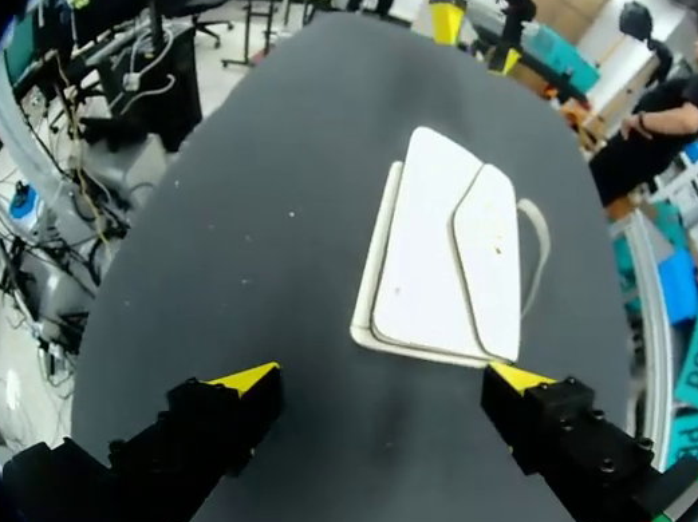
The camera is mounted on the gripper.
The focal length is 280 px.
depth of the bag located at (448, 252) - 20.4 cm
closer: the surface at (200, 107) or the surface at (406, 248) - The surface at (406, 248)
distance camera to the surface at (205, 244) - 22.3 cm
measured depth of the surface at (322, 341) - 21.3 cm
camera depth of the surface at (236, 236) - 23.2 cm
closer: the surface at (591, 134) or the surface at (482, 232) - The surface at (482, 232)
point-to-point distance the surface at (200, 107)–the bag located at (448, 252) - 149.8 cm
